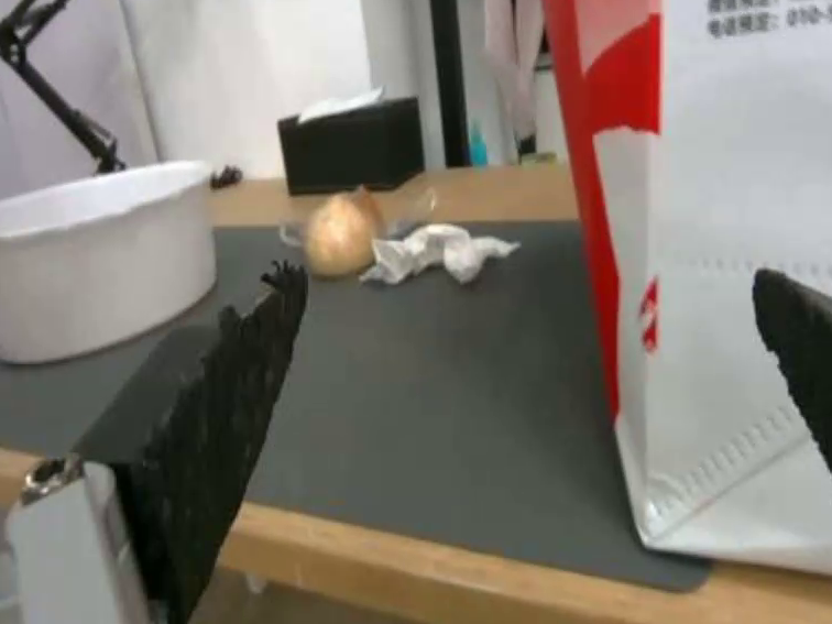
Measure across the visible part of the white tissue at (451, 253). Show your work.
Real size ≈ 13.3 cm
Edge pixels: (374, 255), (510, 253)
Size in pixels = √((510 - 374)² + (255 - 253)²) = 136 px
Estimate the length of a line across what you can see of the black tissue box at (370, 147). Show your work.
Real size ≈ 23.3 cm
Edge pixels: (284, 161), (421, 139)
Size in pixels = √((421 - 284)² + (161 - 139)²) = 139 px
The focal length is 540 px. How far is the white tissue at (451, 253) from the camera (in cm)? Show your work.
Distance = focal length · real size / size in pixels = 540 · 13.3 / 136 = 52.8 cm
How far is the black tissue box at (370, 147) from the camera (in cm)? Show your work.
Distance = focal length · real size / size in pixels = 540 · 23.3 / 139 = 90.5 cm
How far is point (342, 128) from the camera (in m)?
0.86
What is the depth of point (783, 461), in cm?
19.2
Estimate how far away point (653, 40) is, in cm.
18.9
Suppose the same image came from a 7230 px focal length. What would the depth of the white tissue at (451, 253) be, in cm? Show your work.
Distance = focal length · real size / size in pixels = 7230 · 13.3 / 136 = 707.1 cm
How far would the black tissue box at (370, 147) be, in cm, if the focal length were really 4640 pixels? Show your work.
Distance = focal length · real size / size in pixels = 4640 · 23.3 / 139 = 777.8 cm
